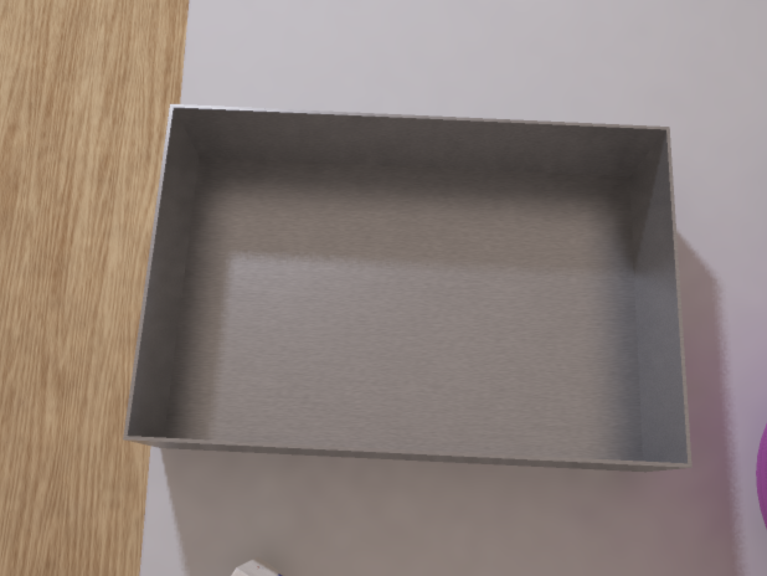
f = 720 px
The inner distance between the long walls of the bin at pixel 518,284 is 21.5 centimeters.
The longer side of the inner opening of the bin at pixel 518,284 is 32.7 centimeters.
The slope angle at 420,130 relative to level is 90 deg.
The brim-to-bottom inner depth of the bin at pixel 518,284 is 7.3 centimeters.
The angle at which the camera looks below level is 74 deg.
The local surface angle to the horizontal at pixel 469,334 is 0 deg.
